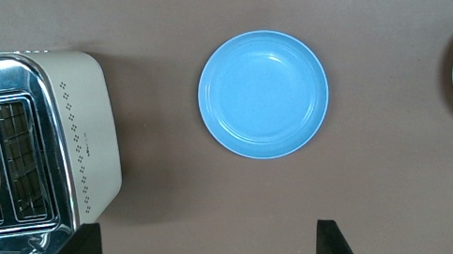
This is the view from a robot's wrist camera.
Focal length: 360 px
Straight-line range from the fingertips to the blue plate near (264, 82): 413 millimeters.
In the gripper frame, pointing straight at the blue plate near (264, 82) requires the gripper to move up.
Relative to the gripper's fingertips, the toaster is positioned 205 millimeters left, 27 millimeters up and 240 millimeters forward.
